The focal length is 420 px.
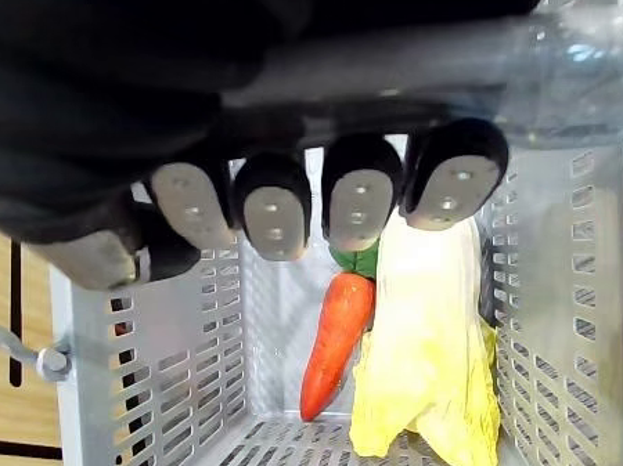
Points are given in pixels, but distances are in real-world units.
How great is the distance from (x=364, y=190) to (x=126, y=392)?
208 millimetres

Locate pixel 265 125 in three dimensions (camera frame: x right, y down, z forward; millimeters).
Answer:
(-9, -20, 78)

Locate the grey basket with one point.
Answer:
(162, 372)

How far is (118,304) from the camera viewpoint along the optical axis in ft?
0.744

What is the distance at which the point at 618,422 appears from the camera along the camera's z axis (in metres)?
0.146

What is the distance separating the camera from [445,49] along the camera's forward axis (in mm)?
70

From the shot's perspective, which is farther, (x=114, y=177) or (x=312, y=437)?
(x=312, y=437)

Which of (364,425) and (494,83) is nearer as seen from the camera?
(494,83)

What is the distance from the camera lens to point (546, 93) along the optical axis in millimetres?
76

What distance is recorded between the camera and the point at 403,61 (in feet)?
0.230

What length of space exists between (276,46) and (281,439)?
311 millimetres

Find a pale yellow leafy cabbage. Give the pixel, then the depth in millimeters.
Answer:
(429,353), 276 millimeters

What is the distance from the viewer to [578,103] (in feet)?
0.258

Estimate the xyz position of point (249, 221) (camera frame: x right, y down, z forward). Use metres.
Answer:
(-0.013, -0.002, 0.088)

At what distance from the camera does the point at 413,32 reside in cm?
7.0

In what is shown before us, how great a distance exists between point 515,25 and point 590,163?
118mm

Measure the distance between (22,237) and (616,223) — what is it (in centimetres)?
17.0

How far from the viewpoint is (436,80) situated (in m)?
0.072

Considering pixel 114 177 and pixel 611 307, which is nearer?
pixel 114 177
